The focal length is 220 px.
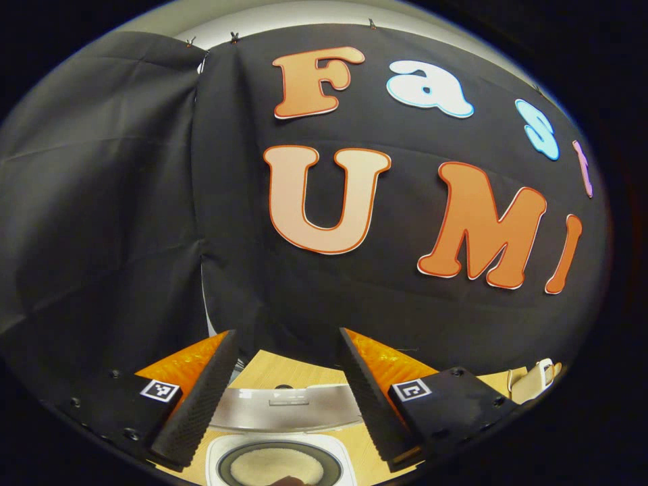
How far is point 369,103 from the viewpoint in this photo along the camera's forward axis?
18.20 inches

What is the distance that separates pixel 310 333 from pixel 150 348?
1.954 ft

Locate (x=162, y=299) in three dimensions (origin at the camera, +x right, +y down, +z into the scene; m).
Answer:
(-0.541, 0.221, 0.559)

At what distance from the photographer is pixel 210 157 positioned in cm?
64.1

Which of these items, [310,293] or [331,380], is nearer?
[331,380]

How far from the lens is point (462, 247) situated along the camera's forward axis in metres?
0.478

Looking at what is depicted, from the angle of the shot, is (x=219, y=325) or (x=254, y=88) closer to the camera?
(x=254, y=88)

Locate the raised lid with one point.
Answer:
(286, 408)

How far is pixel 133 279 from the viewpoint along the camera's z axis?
445 mm

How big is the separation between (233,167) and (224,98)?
327mm

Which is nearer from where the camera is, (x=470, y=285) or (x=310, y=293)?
(x=470, y=285)

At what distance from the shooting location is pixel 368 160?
1.646 feet

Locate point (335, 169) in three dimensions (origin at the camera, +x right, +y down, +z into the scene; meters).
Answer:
(0.036, -0.218, 0.539)

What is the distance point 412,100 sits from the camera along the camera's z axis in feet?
1.396

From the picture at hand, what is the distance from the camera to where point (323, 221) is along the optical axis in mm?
588

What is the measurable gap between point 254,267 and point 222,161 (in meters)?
0.462

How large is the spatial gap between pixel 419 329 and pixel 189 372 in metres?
0.650

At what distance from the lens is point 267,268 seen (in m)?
0.741
